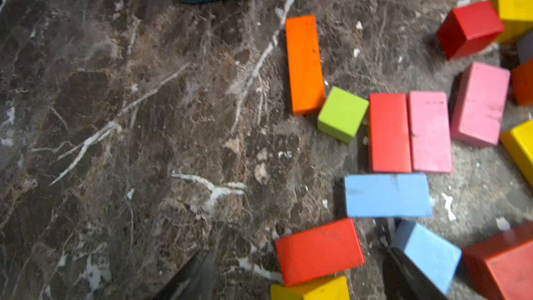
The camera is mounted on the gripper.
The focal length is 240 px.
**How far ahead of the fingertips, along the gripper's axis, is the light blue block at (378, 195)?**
72 millimeters

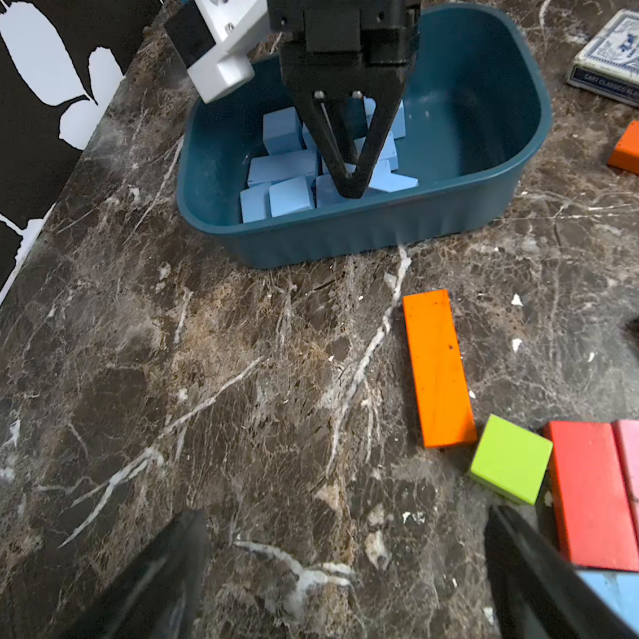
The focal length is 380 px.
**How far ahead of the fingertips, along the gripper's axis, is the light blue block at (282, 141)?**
285 millimeters

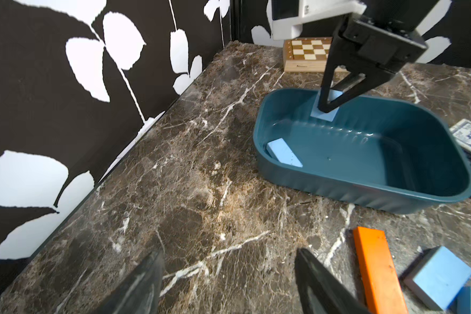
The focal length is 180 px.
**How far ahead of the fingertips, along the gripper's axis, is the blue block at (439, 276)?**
50 millimeters

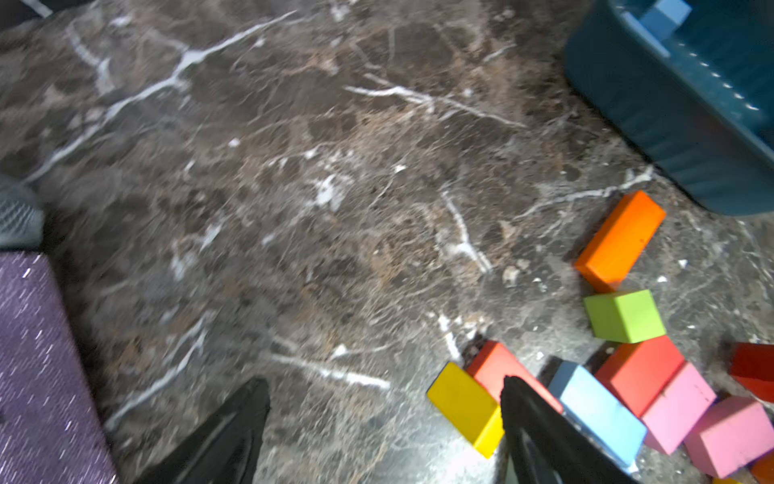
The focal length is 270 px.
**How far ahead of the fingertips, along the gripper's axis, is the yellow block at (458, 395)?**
54 millimeters

